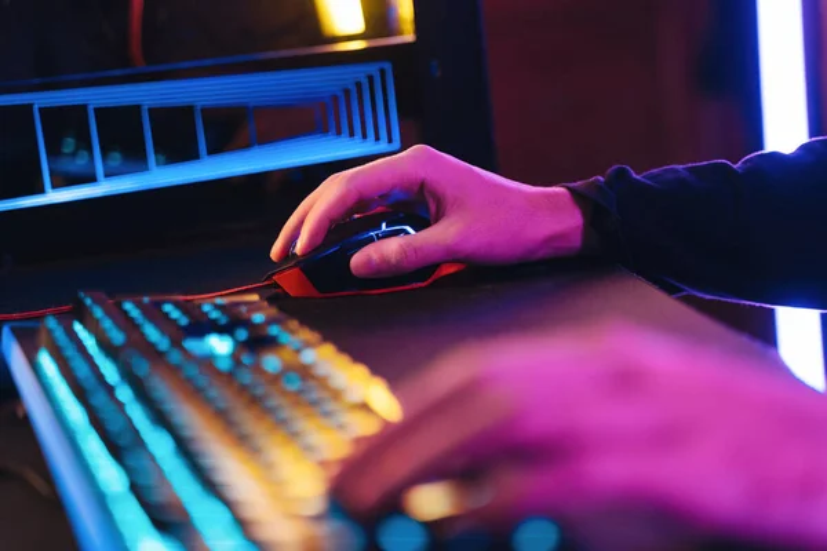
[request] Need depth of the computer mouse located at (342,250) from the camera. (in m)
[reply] 0.84
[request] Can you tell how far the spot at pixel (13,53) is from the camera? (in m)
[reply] 1.01
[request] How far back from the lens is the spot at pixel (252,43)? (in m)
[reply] 1.06
